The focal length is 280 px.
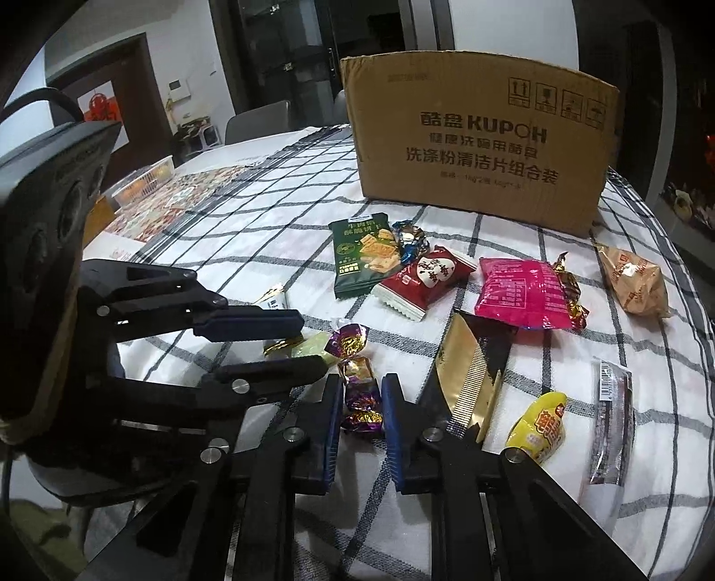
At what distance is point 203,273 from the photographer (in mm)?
232

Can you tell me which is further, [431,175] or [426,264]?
[431,175]

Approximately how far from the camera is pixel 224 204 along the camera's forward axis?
34.9cm

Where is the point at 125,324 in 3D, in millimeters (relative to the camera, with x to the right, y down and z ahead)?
(-109, 8, 93)

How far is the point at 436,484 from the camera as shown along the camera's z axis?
6.3cm

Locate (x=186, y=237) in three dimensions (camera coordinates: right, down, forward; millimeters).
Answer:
(-231, -93, 303)

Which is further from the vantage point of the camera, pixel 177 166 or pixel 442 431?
pixel 177 166

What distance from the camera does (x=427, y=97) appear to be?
16.5 centimetres

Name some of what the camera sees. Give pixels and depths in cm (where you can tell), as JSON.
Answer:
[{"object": "yellow snack", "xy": [535, 425], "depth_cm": 8.8}, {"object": "dark stick pack", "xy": [610, 425]}, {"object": "gold-and-black packet", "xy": [470, 371], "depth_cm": 12.1}, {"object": "purple-and-gold twist candy", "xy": [359, 398], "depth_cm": 11.5}, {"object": "green candy", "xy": [313, 349]}]

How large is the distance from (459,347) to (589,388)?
0.276 ft

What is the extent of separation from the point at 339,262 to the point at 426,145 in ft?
0.42

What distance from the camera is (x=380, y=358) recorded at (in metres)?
0.15

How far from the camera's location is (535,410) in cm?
9.1

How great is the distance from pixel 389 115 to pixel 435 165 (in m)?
0.06

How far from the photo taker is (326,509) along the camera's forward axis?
9.6 cm

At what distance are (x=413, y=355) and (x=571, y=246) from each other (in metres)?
0.18

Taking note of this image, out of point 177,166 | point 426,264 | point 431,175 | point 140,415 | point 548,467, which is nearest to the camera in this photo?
point 140,415

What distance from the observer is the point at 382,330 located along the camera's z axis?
159mm
